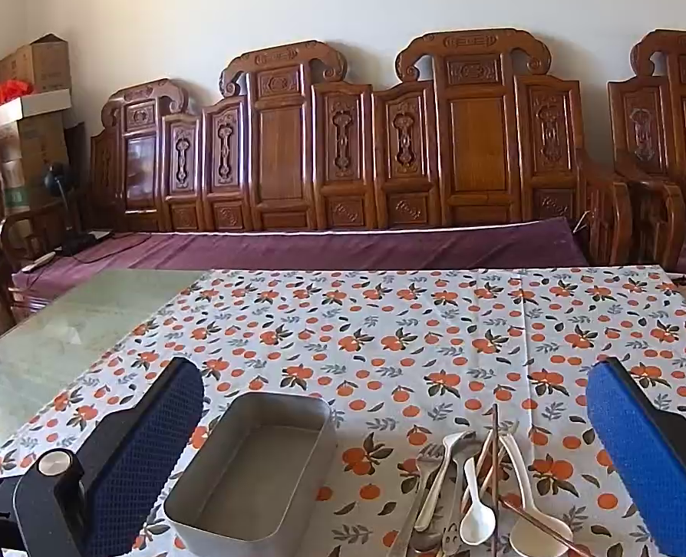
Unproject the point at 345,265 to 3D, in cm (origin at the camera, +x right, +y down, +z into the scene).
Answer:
(0.7, -3.7, 132.6)

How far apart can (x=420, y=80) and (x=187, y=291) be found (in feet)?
3.38

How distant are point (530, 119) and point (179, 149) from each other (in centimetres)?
137.6

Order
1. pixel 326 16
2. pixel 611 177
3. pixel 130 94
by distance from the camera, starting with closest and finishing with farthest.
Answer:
pixel 611 177 < pixel 326 16 < pixel 130 94

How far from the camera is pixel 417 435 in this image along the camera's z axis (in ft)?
1.71

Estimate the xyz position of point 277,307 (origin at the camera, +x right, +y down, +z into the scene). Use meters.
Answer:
(-0.124, 0.055, 0.885)

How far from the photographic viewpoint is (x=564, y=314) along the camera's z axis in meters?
0.71

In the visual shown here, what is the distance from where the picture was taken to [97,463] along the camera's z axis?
0.256 ft

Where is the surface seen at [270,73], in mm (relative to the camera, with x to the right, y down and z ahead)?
(-284, -755, 1632)

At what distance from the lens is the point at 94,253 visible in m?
1.75

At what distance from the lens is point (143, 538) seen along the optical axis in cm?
41.0

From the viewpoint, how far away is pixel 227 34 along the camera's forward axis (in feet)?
5.45

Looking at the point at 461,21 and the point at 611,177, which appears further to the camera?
the point at 461,21

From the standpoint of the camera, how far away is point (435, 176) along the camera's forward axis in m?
1.51

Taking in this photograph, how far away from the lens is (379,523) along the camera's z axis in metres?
0.41

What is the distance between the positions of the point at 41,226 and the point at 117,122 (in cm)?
59.2

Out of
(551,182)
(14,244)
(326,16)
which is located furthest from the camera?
(14,244)

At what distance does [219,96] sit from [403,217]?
2.976 feet

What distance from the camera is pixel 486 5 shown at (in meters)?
1.34

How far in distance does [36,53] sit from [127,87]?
0.58 metres

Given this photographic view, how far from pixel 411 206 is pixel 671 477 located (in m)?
1.53

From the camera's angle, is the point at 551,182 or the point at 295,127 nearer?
the point at 551,182

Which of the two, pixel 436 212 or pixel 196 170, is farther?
pixel 196 170
